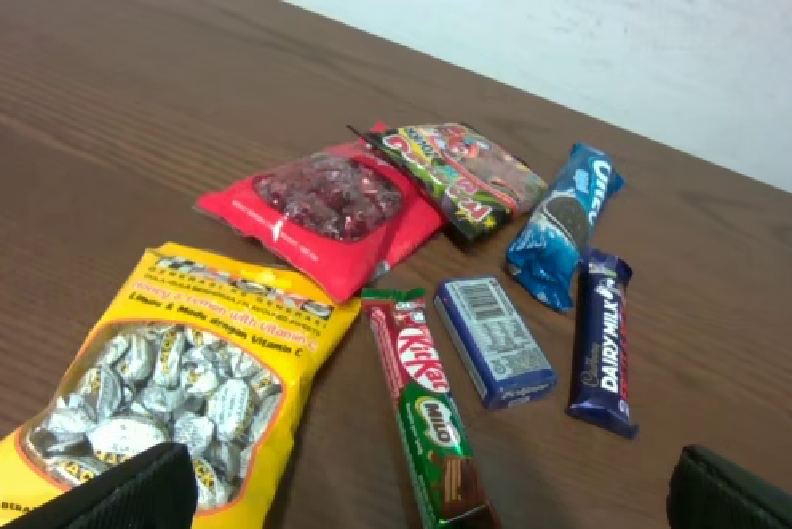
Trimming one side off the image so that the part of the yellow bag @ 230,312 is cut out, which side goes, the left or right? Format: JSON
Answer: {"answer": "left"}
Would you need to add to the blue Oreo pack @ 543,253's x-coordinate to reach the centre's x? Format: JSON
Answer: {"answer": "no"}
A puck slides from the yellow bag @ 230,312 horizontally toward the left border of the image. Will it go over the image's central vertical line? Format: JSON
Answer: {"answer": "no"}
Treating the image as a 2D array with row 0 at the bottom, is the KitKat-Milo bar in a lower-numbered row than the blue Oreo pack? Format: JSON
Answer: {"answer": "yes"}
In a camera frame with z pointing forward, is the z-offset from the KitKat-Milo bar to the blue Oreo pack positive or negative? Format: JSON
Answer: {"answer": "positive"}
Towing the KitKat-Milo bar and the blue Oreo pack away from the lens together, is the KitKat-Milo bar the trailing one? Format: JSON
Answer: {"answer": "yes"}
